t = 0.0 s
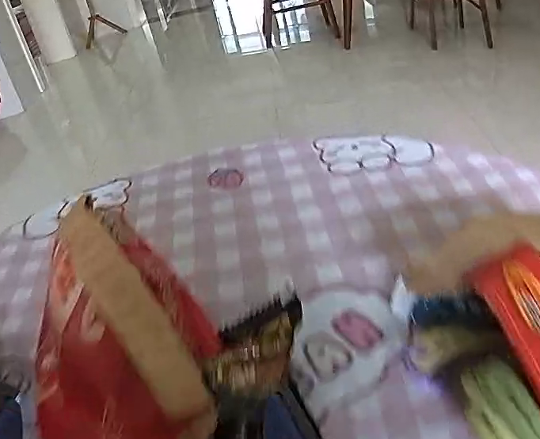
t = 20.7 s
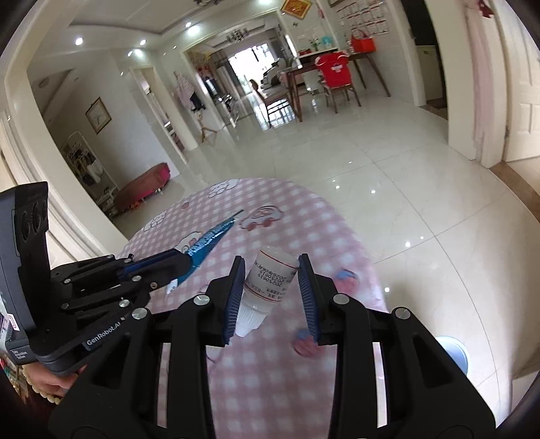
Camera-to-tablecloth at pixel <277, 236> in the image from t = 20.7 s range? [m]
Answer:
From the look of it, the tablecloth at pixel <277, 236> in the image from t = 20.7 s is 0.26 metres from the camera.
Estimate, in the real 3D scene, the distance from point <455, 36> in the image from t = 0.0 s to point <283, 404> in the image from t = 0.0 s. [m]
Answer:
The Euclidean distance from point <455, 36> in the image from t = 0.0 s to point <283, 404> in the image from t = 0.0 s measures 3.02 metres.
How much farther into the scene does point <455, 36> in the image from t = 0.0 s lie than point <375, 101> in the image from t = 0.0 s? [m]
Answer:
The depth of point <455, 36> in the image from t = 0.0 s exceeds that of point <375, 101> in the image from t = 0.0 s by 0.62 metres.
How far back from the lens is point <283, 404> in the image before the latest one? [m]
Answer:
The picture puts point <283, 404> in the image before the latest one at a depth of 0.11 metres.
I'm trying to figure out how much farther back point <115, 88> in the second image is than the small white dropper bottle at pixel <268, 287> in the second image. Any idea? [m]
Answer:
Along the viewing axis, point <115, 88> in the second image lies beyond the small white dropper bottle at pixel <268, 287> in the second image by 1.90 metres.
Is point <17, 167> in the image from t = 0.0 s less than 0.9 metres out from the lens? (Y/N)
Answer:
N
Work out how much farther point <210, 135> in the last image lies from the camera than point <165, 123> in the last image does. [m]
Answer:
Subtracting the depth of point <165, 123> in the last image from that of point <210, 135> in the last image gives 0.90 metres.
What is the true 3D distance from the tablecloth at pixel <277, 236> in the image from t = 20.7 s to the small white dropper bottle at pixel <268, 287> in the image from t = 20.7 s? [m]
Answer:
distance from the tablecloth at pixel <277, 236> in the image from t = 20.7 s to the small white dropper bottle at pixel <268, 287> in the image from t = 20.7 s is roughly 0.15 metres
